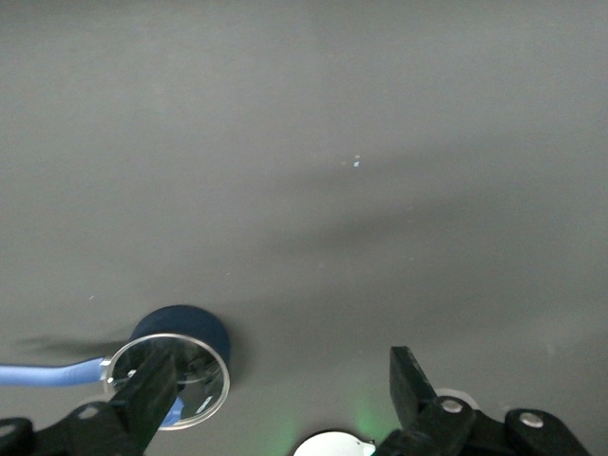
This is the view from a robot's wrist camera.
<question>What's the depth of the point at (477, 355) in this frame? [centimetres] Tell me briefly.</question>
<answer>About 68.1 cm.</answer>
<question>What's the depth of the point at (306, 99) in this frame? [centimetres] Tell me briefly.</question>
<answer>About 49.8 cm.</answer>
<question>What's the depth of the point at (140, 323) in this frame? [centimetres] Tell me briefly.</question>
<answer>About 57.5 cm.</answer>
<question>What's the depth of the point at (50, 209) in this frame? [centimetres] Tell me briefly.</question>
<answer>About 51.1 cm.</answer>
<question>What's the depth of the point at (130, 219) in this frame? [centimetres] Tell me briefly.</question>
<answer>About 52.7 cm.</answer>
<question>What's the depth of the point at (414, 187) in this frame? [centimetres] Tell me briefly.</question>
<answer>About 55.7 cm.</answer>
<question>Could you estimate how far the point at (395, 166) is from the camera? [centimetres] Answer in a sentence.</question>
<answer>I'd estimate 54.3 cm.</answer>
